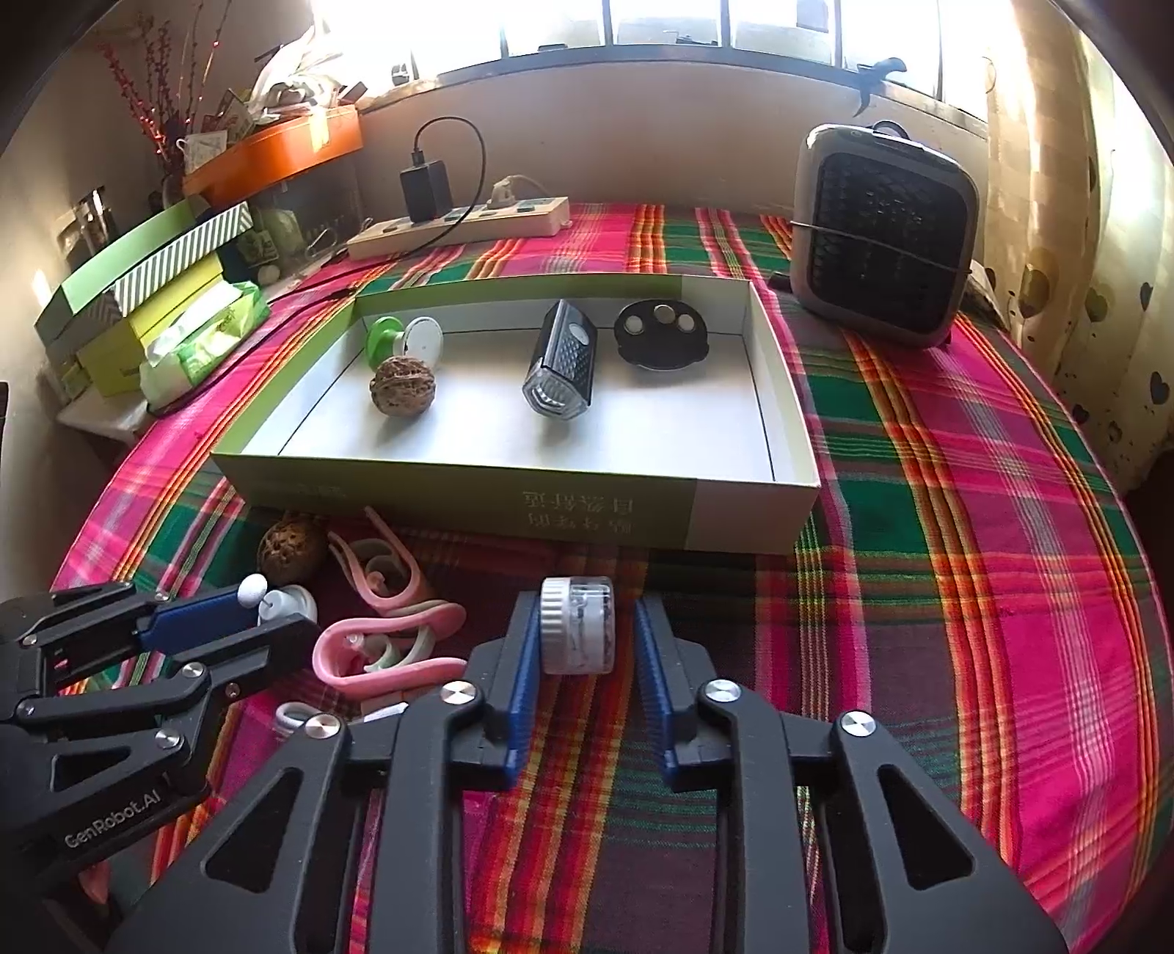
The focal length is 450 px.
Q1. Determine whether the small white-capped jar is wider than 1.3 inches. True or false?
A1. False

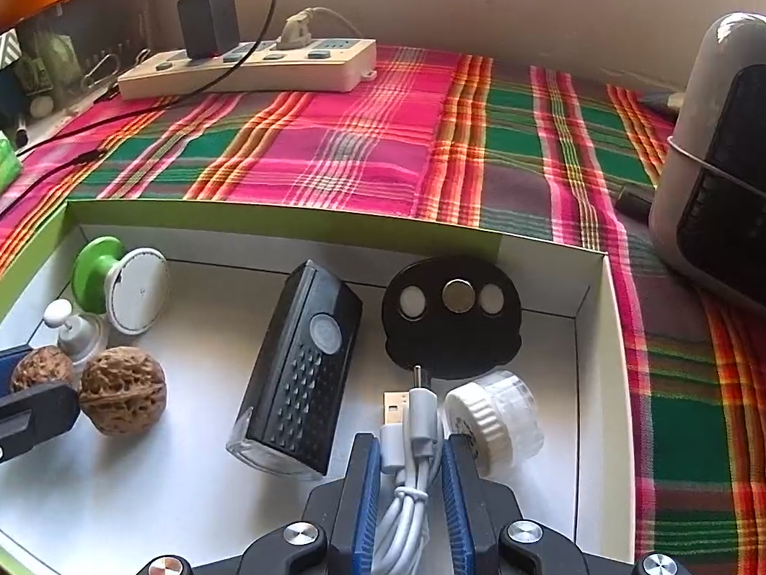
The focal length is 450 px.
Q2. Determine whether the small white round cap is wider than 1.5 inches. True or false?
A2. False

